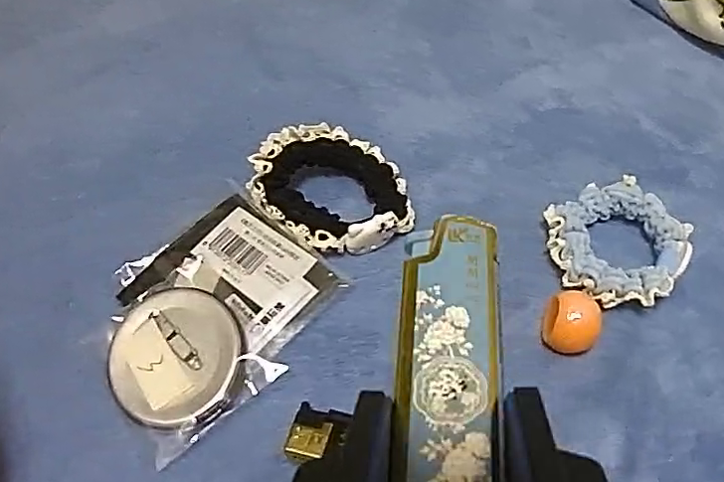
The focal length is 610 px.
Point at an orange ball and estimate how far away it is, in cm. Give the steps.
Location: (573, 321)
Edge pixels: (565, 354), (578, 292)
Size in the image = sqrt((578 - 565)**2 + (354 - 292)**2) = 63 px
Real size ~ 2.4 cm
Depth = focal length * real size / size in the image = 610 * 2.4 / 63 = 23.2 cm
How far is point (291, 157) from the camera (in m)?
0.263
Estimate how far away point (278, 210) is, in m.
0.252
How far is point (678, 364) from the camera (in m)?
0.230
